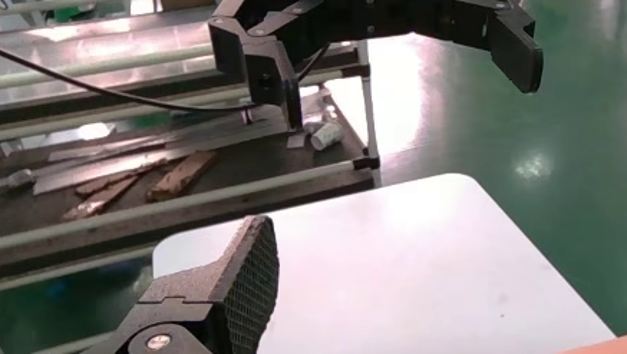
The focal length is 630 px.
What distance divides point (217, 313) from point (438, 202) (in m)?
0.94

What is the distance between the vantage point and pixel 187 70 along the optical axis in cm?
144.2

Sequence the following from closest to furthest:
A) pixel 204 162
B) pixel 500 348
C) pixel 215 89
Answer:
pixel 500 348
pixel 215 89
pixel 204 162

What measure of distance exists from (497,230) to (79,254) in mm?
1013

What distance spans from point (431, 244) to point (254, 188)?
749 mm

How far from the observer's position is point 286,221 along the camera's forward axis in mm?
1040

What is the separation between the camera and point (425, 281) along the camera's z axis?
86.4cm

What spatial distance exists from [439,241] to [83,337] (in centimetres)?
123.2

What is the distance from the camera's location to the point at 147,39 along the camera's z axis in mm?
1644

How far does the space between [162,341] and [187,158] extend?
5.672 ft

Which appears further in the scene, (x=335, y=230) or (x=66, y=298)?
(x=66, y=298)

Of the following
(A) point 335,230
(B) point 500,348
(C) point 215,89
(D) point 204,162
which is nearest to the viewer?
(B) point 500,348

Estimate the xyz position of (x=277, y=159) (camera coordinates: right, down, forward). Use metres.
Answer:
(-0.087, -0.045, 1.731)

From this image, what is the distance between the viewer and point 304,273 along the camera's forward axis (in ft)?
3.01

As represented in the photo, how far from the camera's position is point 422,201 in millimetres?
1037

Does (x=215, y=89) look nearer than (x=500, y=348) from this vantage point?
No

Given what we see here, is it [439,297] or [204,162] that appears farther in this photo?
[204,162]

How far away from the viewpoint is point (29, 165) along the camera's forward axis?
1.87 meters

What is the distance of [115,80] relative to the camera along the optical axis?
4.689ft

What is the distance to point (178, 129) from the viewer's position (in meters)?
1.97

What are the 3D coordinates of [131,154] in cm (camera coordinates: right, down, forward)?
(-49.1, -6.1, 186.5)

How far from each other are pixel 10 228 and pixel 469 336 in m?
1.21

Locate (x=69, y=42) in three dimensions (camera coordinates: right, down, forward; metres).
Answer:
(-0.584, -0.329, 1.684)
